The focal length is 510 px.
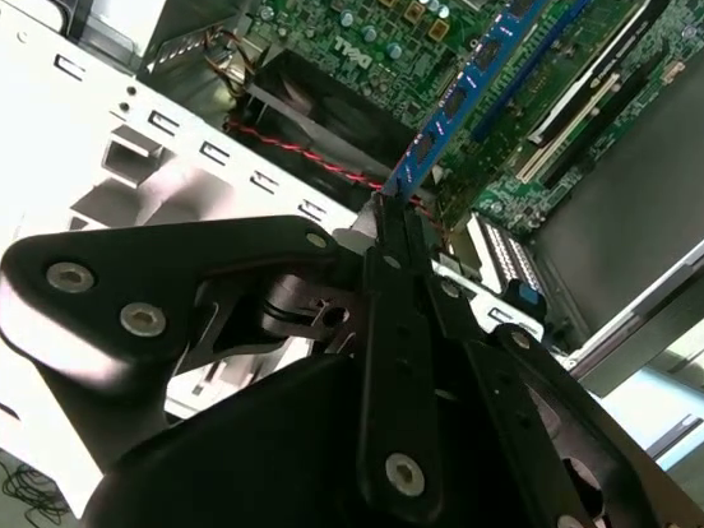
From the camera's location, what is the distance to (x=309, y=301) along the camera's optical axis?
10.9 cm

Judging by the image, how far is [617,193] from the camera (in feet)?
1.036

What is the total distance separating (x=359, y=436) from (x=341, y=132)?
16.9 cm

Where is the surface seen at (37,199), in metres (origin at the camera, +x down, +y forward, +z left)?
(-0.052, 0.402, 0.252)

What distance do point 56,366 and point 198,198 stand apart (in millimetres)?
335

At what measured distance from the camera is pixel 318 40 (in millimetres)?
320

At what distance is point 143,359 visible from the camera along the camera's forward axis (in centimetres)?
6.8

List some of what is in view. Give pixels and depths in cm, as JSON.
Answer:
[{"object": "ram", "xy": [477, 75], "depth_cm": 15.8}]

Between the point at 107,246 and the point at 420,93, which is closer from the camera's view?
the point at 107,246

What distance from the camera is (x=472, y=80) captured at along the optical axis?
6.23 inches

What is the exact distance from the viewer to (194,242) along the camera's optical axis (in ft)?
0.304

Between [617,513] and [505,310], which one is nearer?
[617,513]

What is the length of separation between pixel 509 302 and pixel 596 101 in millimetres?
167

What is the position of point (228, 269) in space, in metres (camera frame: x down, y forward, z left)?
(0.001, 0.092, 0.022)

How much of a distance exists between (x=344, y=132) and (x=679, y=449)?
1.549 feet

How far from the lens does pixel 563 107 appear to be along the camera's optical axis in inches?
10.41

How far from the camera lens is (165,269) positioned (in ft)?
0.274

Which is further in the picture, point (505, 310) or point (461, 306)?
point (505, 310)
